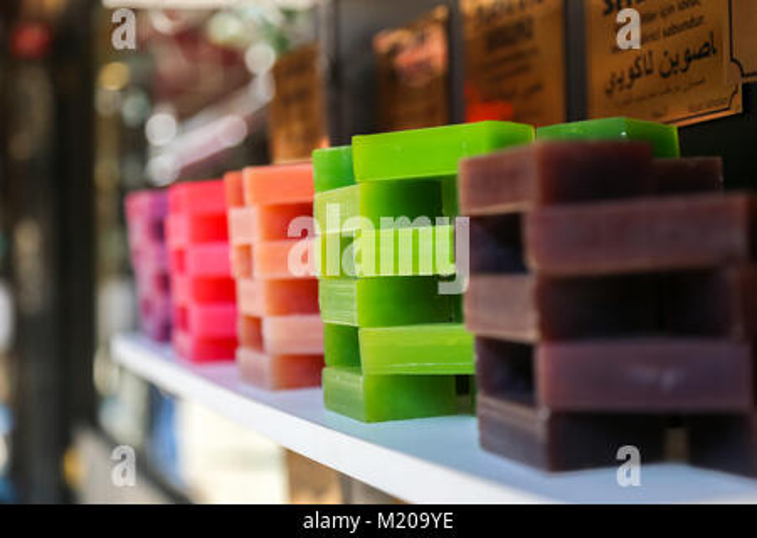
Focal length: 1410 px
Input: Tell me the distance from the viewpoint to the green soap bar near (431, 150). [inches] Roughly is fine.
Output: 28 inches
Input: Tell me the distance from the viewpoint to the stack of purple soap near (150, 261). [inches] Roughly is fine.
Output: 45 inches
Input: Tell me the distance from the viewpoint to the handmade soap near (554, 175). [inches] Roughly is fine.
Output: 24 inches
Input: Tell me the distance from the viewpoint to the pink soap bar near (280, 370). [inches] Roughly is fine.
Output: 33 inches
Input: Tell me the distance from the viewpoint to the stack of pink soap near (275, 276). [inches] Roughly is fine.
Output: 33 inches
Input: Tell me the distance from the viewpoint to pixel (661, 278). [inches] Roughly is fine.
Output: 25 inches
